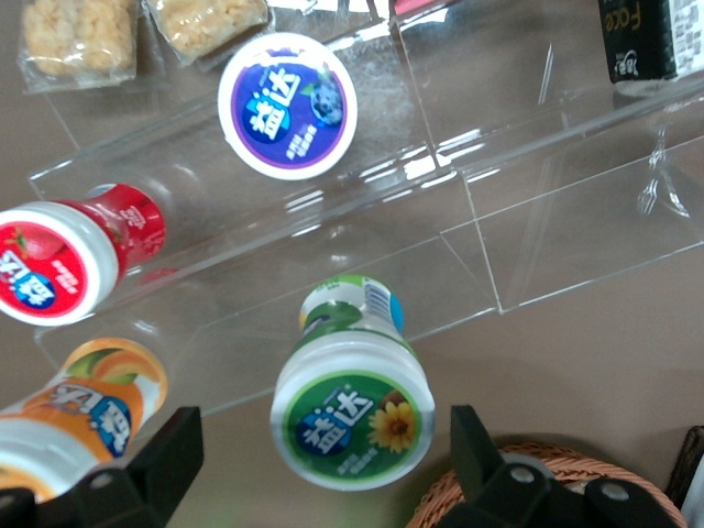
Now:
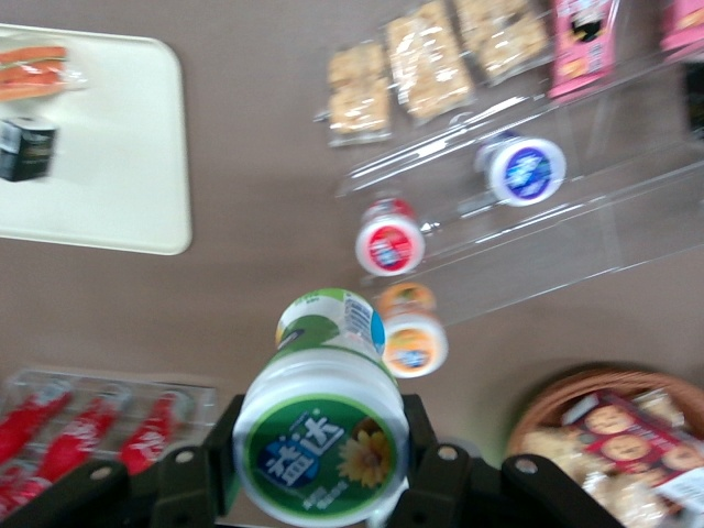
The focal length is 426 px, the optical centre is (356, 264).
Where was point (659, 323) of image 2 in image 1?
[591, 380]
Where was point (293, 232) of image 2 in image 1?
hidden
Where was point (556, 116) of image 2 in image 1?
[420, 68]
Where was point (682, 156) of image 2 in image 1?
[608, 136]
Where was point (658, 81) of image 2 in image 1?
[566, 19]
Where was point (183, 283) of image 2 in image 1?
out of view
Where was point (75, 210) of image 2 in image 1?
out of view
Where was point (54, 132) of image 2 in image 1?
out of view
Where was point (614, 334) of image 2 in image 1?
[531, 397]
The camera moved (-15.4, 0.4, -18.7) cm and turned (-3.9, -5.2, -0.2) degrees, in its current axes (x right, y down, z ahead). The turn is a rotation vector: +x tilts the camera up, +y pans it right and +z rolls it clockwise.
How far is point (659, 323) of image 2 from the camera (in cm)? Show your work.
In image 1: (591, 380)
Lens distortion: small
Corrected for the turn = (591, 380) rotated by (3.9, 5.2, 0.2) degrees = (639, 356)
Parallax in y = 356 - 323 = 33 px
Pixels from centre = 356 - 264 = 92 px
Depth = (focal length * move down - pixels from centre * move ahead) / parallax = (426 * 0.4 - 92 * (-18.7)) / 33 = (170.4 - (-1720.4)) / 33 = 1890.8 / 33 = 57.3 cm
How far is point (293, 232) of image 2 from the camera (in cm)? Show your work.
In image 1: hidden, so can't triangulate
Depth by eye: about 56.2 cm
